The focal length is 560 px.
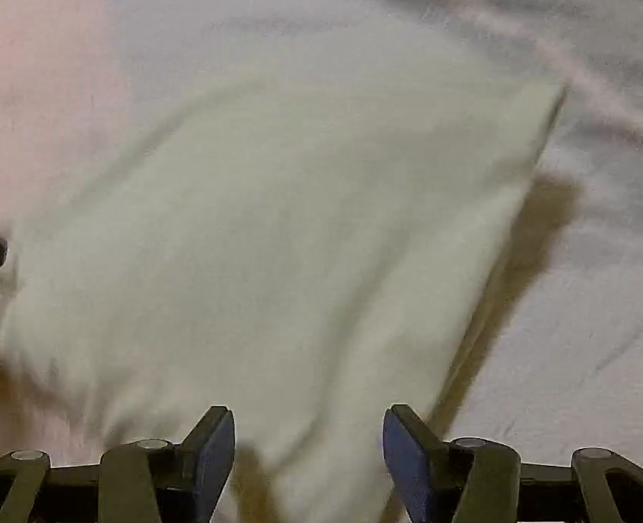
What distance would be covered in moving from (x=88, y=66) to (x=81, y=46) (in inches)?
1.83

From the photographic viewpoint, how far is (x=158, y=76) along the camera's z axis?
0.39 metres

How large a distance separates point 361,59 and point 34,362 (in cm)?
27.3

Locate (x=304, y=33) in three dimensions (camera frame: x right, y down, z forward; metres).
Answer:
(-0.011, -0.167, 0.397)

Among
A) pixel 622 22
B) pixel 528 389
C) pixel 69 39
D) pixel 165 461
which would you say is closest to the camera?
pixel 165 461

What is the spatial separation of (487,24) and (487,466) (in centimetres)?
36.7

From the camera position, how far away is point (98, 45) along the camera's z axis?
44.1cm

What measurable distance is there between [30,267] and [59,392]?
0.06 meters

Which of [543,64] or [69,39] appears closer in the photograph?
[543,64]

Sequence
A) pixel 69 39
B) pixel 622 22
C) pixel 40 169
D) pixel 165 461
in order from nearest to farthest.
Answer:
pixel 165 461 → pixel 40 169 → pixel 622 22 → pixel 69 39

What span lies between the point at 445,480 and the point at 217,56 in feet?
1.22

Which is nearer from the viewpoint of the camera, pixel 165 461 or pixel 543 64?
pixel 165 461

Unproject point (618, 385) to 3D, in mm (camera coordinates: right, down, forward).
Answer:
(106, 43, 179)

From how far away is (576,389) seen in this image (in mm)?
181

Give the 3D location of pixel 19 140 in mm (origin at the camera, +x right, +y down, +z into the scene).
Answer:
(-216, -88, 363)

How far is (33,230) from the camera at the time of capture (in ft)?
0.81

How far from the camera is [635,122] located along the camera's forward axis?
11.21 inches

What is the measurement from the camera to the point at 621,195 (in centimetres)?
24.5

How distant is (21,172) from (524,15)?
0.36 metres

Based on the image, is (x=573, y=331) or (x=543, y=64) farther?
(x=543, y=64)

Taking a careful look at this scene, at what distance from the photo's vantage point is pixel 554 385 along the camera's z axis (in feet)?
0.60

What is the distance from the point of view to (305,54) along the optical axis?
37.5 cm

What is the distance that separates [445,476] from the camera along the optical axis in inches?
3.51
